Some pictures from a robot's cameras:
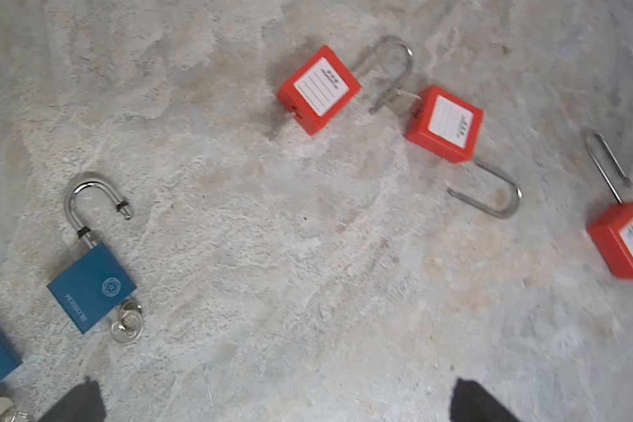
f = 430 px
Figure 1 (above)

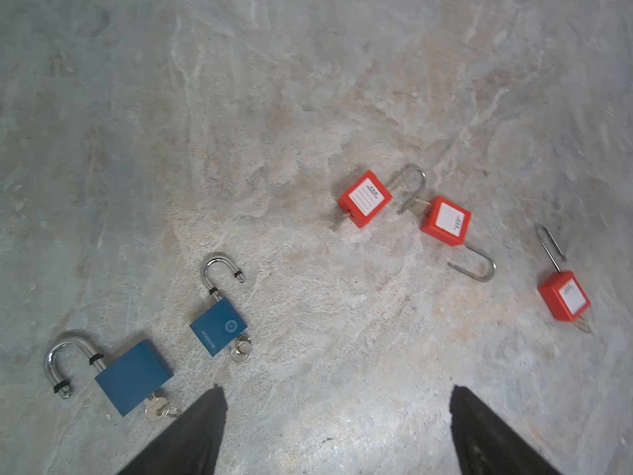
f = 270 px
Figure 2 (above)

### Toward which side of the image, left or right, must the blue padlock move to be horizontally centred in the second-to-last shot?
right

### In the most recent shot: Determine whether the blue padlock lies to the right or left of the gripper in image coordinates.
left

